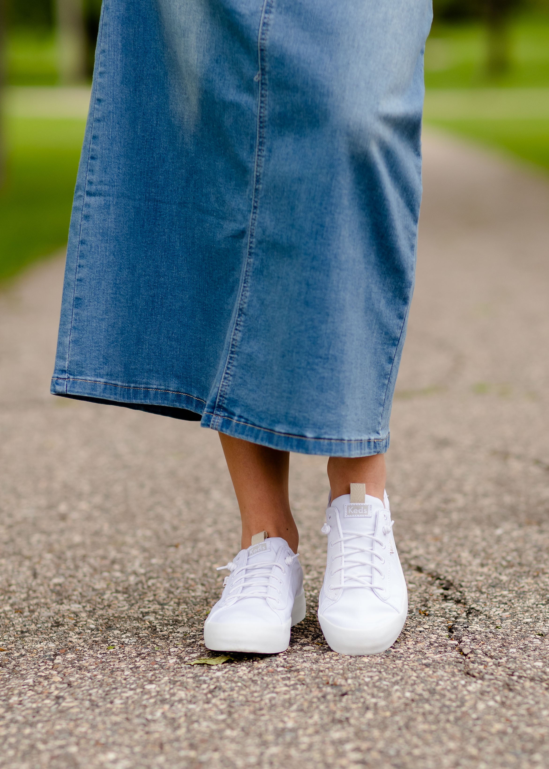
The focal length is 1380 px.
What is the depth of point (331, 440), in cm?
147.3
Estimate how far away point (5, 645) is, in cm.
162.1
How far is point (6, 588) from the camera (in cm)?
180.8
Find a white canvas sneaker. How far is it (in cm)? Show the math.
Location: (361, 576)
Edge pixels: (358, 484), (364, 653)
Span in pixels = √((364 - 358)² + (653 - 484)²) = 169 px
Actual span ≈ 19.0 cm
Distance from the camera = focal length × actual span / span in pixels = 1380 × 19.0 / 169 = 155.1 cm
